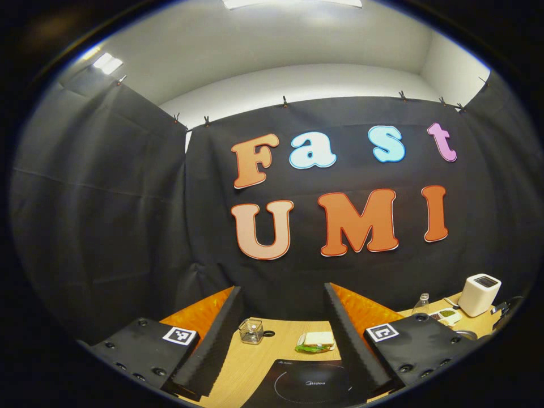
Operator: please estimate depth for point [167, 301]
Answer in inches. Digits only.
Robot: 21.7
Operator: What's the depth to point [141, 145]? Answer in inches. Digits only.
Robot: 24.8
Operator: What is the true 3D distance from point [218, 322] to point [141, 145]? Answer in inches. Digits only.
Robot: 35.0
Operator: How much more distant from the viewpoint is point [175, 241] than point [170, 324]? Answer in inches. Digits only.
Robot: 26.4
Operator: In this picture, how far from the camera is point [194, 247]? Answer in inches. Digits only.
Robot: 32.2
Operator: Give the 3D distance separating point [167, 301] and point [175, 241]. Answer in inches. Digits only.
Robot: 13.0
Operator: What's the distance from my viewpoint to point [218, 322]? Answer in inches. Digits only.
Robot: 3.3
